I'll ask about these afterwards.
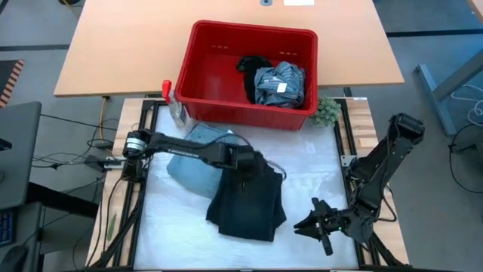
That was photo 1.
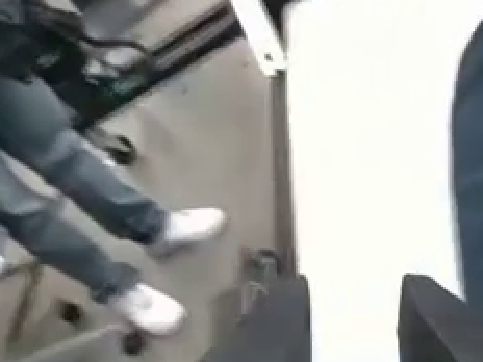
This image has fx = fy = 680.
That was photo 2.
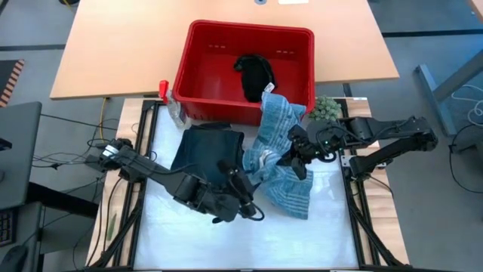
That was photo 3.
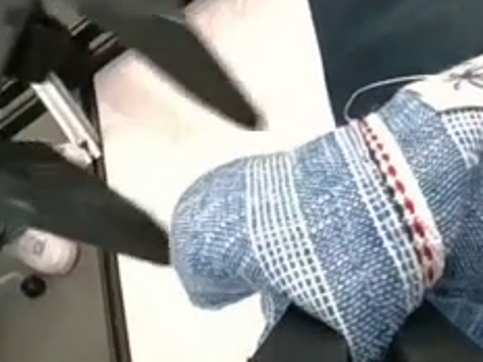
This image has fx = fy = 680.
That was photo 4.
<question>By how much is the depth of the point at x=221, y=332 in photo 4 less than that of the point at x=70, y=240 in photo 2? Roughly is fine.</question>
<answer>1.4 m</answer>
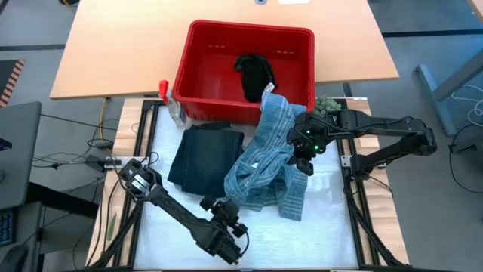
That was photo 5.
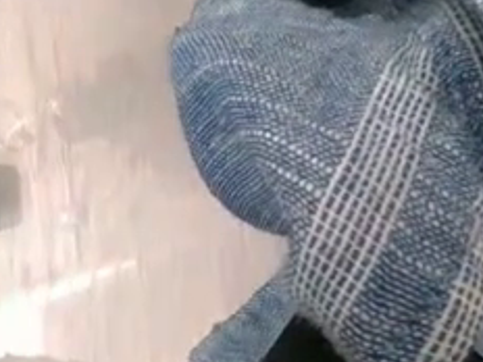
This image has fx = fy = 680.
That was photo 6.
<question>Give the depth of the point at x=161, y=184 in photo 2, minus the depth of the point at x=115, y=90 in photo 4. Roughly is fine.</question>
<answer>1.8 m</answer>
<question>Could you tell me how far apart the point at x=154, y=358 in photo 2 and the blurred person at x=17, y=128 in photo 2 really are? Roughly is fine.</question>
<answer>0.7 m</answer>
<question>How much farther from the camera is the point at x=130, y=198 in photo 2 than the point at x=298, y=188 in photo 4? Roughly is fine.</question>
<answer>2.0 m</answer>
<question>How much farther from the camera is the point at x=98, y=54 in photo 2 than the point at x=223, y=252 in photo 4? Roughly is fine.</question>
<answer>0.7 m</answer>
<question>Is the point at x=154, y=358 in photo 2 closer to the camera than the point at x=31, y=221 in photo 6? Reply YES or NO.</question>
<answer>NO</answer>
